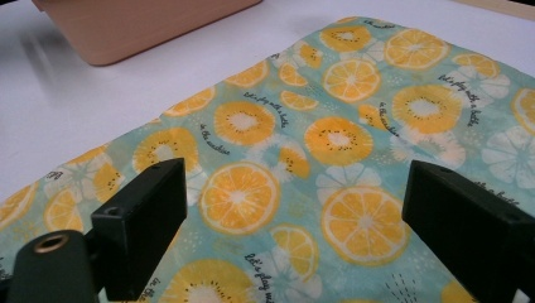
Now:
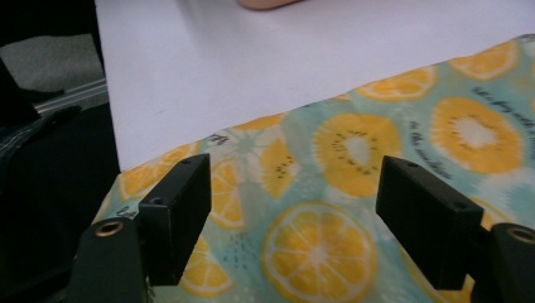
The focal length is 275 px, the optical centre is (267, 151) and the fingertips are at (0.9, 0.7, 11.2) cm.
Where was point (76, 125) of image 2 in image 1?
out of view
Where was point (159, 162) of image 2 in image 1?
[3, 205]
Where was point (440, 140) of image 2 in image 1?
[221, 132]
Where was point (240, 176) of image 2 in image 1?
[78, 197]
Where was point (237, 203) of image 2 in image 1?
[78, 217]
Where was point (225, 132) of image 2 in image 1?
[60, 168]
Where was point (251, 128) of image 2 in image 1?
[82, 160]
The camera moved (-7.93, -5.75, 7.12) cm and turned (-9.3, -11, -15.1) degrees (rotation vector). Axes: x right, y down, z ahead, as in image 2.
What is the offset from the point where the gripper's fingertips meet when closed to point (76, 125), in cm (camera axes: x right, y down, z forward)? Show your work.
In image 1: out of view, so can't triangulate
Estimated depth: about 24.6 cm
Right of the camera = (x - centre x) * depth / focal length = (76 - 267) * 24.6 / 275 = -17.1 cm
Down from the camera = (y - centre y) * depth / focal length = (125 - 151) * 24.6 / 275 = -2.3 cm
Offset = (right, down, depth) - fingertips = (-17.1, -2.3, 24.6) - (0.9, 0.7, 11.2) = (-18.0, -3.0, 13.4) cm
Between the fingers? no
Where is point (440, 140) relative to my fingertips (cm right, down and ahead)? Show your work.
In image 1: (221, 132)
Lens distortion: small
Corrected for the turn = (221, 132) rotated by (9.3, 11, 15.1) degrees = (286, 82)
Parallax in x = 286 - 440 = -154 px
Pixels from centre = 286 - 267 = 19 px
Depth = (focal length * move right - pixels from centre * move ahead) / parallax = (275 * (-7.93) - 19 * 7.12) / (-154) = (-2180.75 - 135.28) / (-154) = -2316.03 / (-154) = 15.0 cm
Right of the camera = (x - centre x) * depth / focal length = (440 - 267) * 15.0 / 275 = 9.4 cm
Down from the camera = (y - centre y) * depth / focal length = (140 - 151) * 15.0 / 275 = -0.6 cm
Offset = (right, down, depth) - fingertips = (9.4, -0.6, 15.0) - (0.9, 0.7, 11.2) = (8.5, -1.3, 3.8) cm
Between the fingers? no
